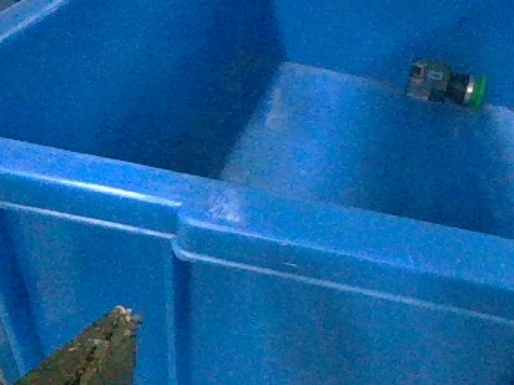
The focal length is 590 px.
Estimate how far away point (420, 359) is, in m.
0.21
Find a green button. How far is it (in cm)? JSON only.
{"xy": [448, 87], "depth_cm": 60.9}
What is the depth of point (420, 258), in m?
0.17
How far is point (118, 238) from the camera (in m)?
0.20
